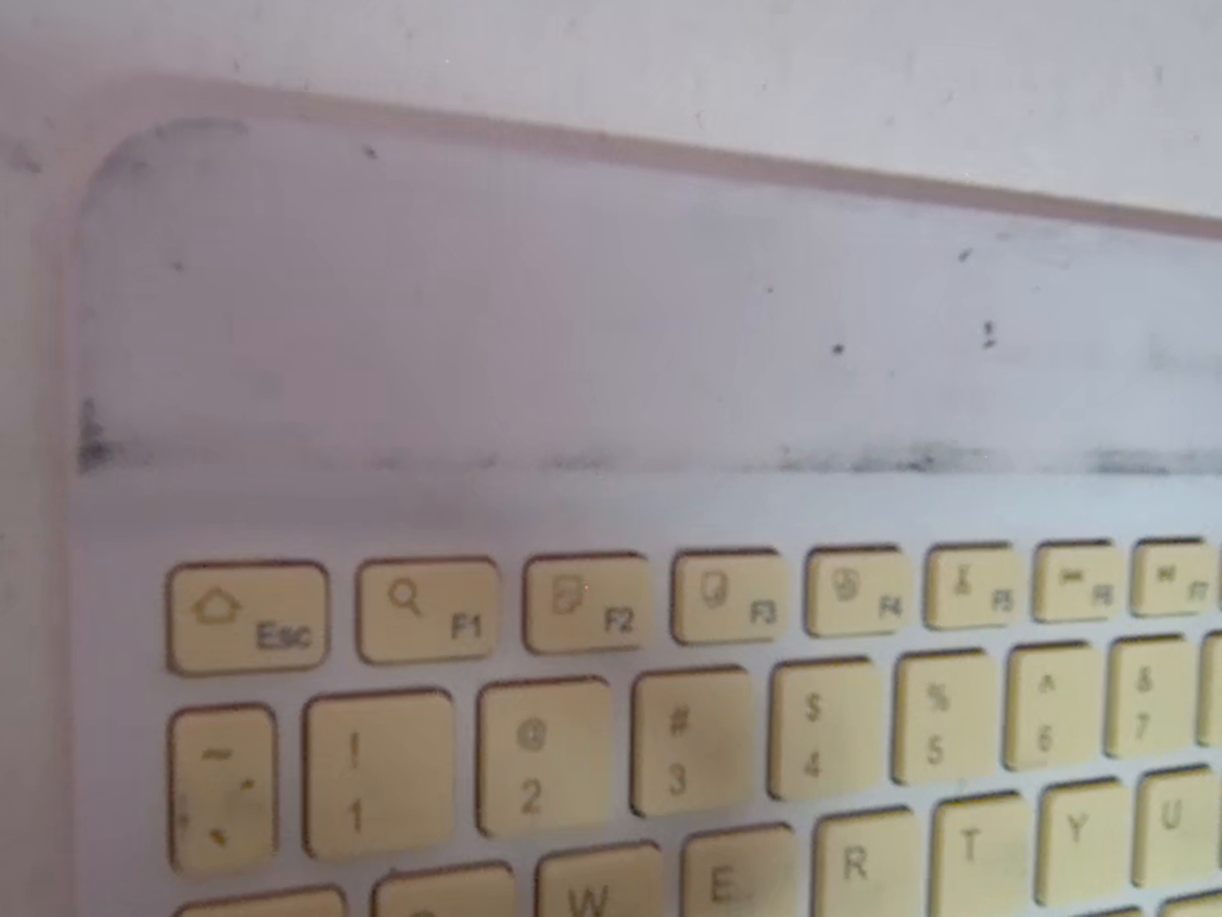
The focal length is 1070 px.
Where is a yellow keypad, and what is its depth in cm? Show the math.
Pixel: (587, 590)
Edge pixels: (523, 604), (652, 604)
Size in pixels = 652 - 523 = 129 px
Actual size: about 1.4 cm
Depth = focal length * actual size / size in pixels = 1070 * 1.4 / 129 = 11.6 cm
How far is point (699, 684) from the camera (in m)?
0.115
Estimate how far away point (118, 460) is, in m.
0.094
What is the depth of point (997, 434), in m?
0.128
